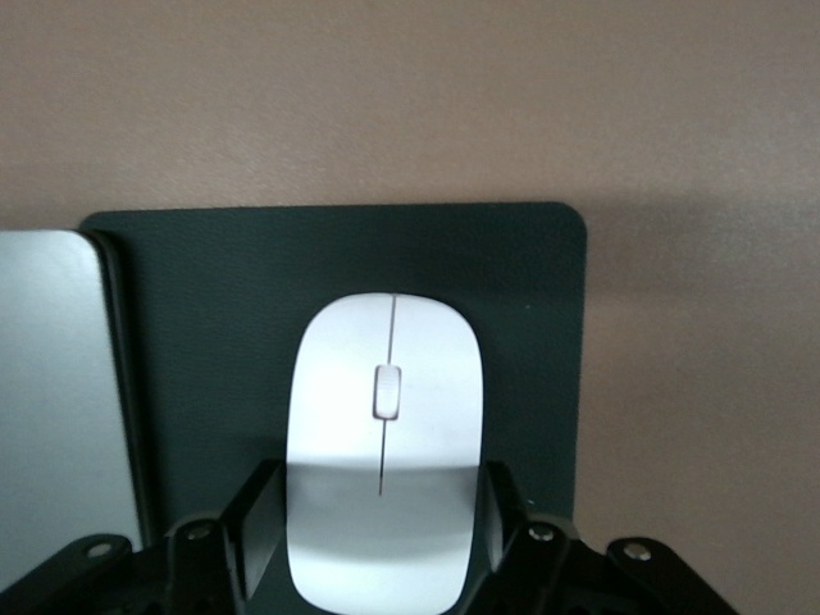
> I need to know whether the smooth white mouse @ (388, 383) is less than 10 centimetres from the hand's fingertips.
yes
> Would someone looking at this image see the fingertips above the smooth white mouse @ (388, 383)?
no
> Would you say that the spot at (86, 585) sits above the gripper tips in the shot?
no
